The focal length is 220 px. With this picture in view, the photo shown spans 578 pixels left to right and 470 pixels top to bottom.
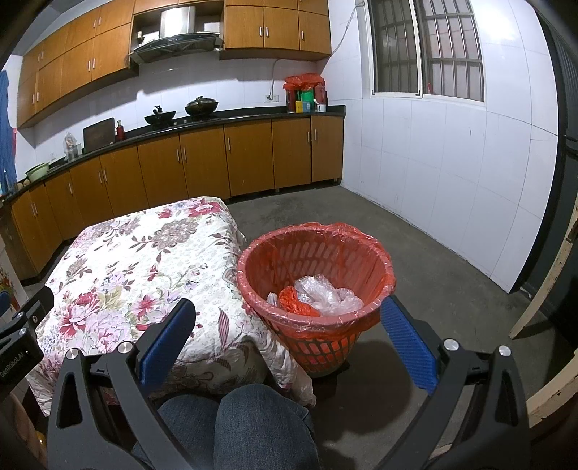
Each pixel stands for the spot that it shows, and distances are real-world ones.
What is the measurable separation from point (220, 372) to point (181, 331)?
9.09 inches

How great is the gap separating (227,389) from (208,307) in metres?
0.14

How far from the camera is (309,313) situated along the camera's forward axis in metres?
0.39

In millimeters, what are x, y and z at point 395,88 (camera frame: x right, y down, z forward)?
(908, -1260, 1446)

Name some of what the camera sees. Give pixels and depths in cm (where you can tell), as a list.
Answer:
- orange mesh waste basket (314, 325)
- white tiled wall (452, 174): 107.8 cm
- red scrap (294, 304): 40.8 cm

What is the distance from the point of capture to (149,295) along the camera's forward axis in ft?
1.00

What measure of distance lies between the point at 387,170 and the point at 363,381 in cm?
154.7

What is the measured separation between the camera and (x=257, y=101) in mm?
2047

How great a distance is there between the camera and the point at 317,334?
0.26m

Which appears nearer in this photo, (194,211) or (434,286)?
(194,211)

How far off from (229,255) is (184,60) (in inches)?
91.45

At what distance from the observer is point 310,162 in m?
2.04

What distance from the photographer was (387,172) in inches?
63.94

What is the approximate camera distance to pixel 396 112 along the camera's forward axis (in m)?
1.35

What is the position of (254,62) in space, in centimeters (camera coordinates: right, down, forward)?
(-36.8, -183.0, 182.2)

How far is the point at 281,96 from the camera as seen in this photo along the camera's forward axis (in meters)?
2.12

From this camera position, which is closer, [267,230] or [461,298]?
[461,298]

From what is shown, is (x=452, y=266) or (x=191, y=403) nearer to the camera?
(x=191, y=403)
